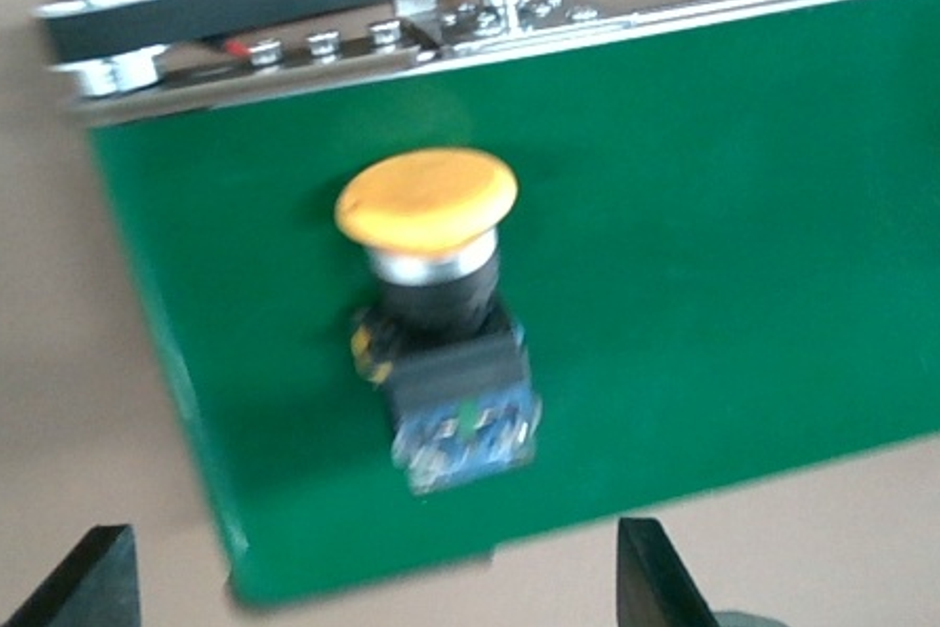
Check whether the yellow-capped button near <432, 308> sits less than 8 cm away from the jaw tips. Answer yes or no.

Yes.

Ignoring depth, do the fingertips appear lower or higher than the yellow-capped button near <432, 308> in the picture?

Lower.

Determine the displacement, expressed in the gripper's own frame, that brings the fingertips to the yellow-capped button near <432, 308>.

Right: 1.0 cm; up: 4.1 cm; forward: 3.4 cm.

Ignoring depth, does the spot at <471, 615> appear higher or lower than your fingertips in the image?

Lower.

